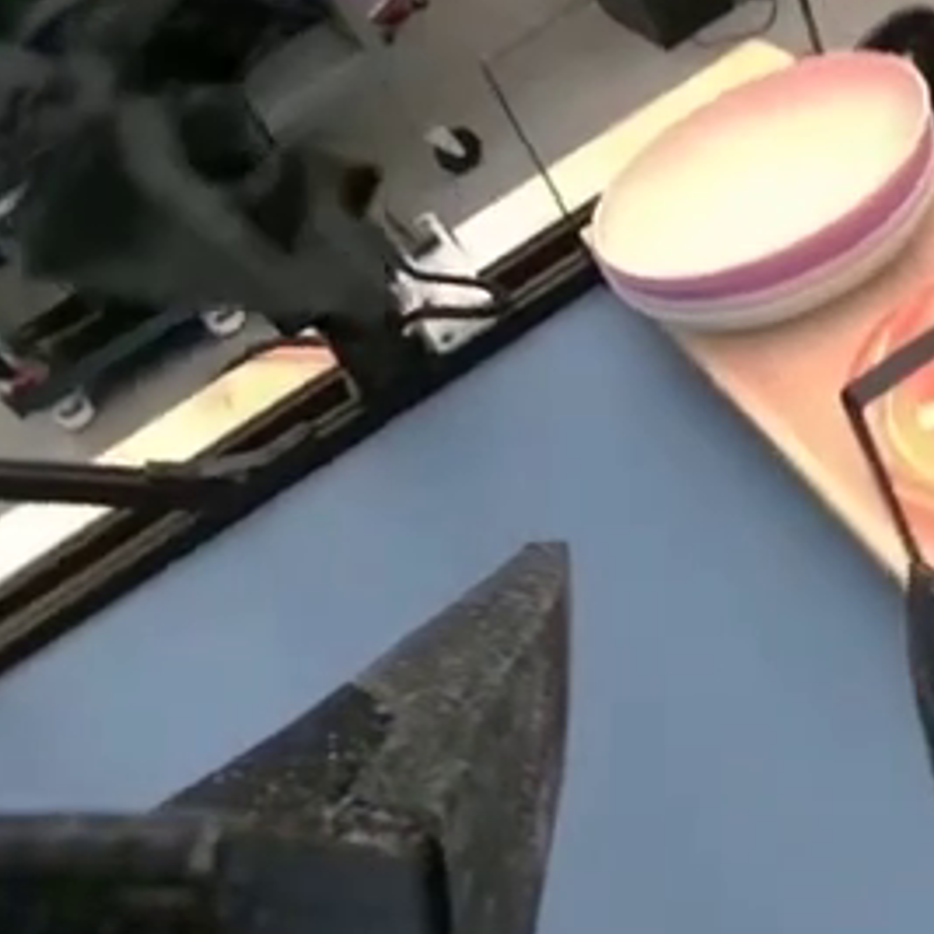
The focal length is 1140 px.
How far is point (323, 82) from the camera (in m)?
2.684
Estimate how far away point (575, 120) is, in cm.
270.0
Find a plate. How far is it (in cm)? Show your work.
Pixel: (774, 176)
Edge pixels: (608, 271), (926, 94)
Span in the image = √((926 - 608)² + (271 - 94)²) = 364 px
Actual span ≈ 18.6 cm
Depth = focal length · actual span / span in the image = 1140 · 18.6 / 364 = 58.3 cm
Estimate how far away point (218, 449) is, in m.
0.770
